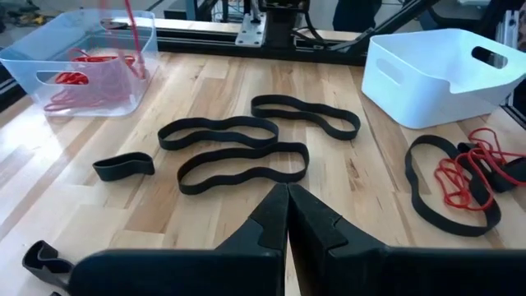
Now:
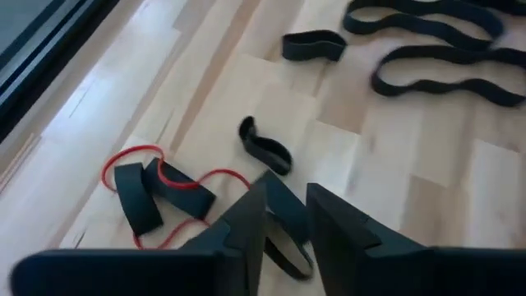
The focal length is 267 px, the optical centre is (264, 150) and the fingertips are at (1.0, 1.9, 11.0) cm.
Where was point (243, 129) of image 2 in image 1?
[30, 256]
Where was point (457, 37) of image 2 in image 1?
[246, 140]
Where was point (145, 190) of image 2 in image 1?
out of view
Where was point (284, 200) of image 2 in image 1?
out of view
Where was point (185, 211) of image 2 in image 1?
out of view
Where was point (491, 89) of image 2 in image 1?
[270, 172]
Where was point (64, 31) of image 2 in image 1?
out of view
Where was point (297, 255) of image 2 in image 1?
out of view
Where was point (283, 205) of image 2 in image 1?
out of view
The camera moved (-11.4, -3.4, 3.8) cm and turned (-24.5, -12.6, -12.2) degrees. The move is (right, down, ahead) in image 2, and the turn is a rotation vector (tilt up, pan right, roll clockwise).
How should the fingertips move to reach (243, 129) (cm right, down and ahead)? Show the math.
Same point in image 1: (30, 256)
Lens distortion: small
With the camera's turn undone = (30, 256) rotated by (24.5, 12.6, 12.2) degrees = (121, 94)
Shift in x = 121 - 243 = -122 px
Pixels from centre = 121 - 264 = -143 px
Depth = (focal length × move right - pixels from centre × move ahead) / shift = (267 × (-11.4) - (-143) × 3.8) / (-122) = (-3043.8 - (-543.4)) / (-122) = -2500.4 / (-122) = 20.5 cm
Right of the camera = (x - centre x) × depth / focal length = (243 - 264) × 20.5 / 267 = -1.6 cm
Down from the camera = (y - centre y) × depth / focal length = (129 - 150) × 20.5 / 267 = -1.6 cm
Offset = (right, down, depth) - fingertips = (-1.6, -1.6, 20.5) - (1.0, 1.9, 11.0) = (-2.6, -3.5, 9.5) cm
Would the fingertips close on that exact spot? no
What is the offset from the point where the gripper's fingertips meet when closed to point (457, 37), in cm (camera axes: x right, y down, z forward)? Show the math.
Same point in image 1: (246, 140)
Lens distortion: small
With the camera's turn undone = (246, 140) rotated by (24.5, 12.6, 12.2) degrees = (323, 18)
Shift in x = 323 - 457 = -134 px
Pixels from centre = 323 - 264 = 59 px
Depth = (focal length × move right - pixels from centre × move ahead) / shift = (267 × (-11.4) - 59 × 3.8) / (-134) = (-3043.8 - 224.2) / (-134) = -3268 / (-134) = 24.4 cm
Right of the camera ≈ 17.9 cm
Down from the camera ≈ -10.4 cm
Offset = (right, down, depth) - fingertips = (17.9, -10.4, 24.4) - (1.0, 1.9, 11.0) = (16.9, -12.3, 13.4) cm
Would the fingertips close on that exact spot? no
